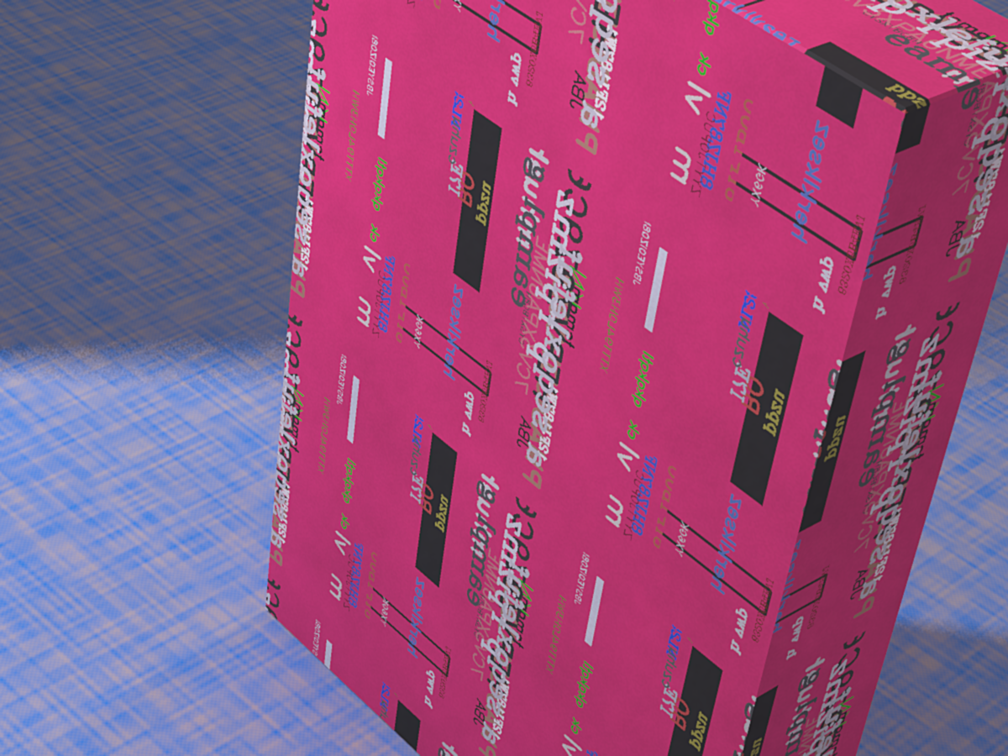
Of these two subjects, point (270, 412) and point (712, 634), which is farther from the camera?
point (270, 412)

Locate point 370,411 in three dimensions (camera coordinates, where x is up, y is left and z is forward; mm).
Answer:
(-9, 38, 661)

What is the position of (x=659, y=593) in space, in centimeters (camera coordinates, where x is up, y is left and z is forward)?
(-5.5, -4.0, 58.7)

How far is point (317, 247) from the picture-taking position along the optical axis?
655 mm

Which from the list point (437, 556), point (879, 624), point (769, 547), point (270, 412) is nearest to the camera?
point (769, 547)

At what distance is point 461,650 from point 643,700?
77 mm

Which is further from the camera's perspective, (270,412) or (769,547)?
(270,412)

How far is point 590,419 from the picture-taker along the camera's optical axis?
585 mm

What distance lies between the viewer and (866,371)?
520 mm

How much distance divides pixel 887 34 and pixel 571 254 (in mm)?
106

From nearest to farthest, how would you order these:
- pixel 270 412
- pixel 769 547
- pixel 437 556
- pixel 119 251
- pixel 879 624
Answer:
pixel 769 547 < pixel 879 624 < pixel 437 556 < pixel 270 412 < pixel 119 251

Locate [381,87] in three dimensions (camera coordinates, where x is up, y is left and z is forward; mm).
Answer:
(76, 32, 607)

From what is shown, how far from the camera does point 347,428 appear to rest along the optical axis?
26.54 inches

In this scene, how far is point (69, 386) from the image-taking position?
2.720 feet

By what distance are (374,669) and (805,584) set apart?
0.192m

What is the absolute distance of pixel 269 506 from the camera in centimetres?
78.9

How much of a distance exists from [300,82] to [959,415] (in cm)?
33.4

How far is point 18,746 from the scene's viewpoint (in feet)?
2.253

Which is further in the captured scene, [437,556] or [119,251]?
[119,251]

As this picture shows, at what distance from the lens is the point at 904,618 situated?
2.564 feet

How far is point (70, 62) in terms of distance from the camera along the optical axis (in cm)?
101.5

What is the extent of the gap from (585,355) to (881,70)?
0.125 m

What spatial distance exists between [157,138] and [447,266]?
0.392m
